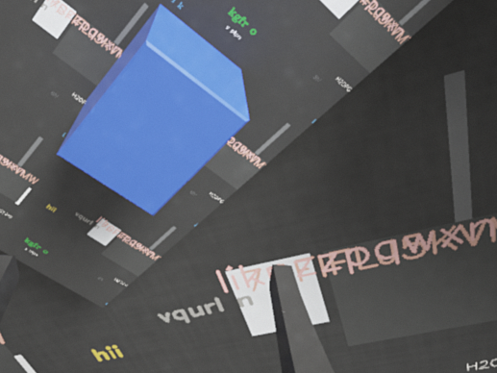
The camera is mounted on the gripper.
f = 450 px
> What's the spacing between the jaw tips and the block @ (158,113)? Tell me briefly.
Distance from the claw tips to the block @ (158,113) is estimated at 3.6 centimetres.
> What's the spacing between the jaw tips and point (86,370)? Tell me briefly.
Distance from the claw tips to point (86,370) is estimated at 17.9 centimetres.
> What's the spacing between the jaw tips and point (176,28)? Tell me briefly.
Distance from the claw tips to point (176,28) is estimated at 6.0 centimetres.
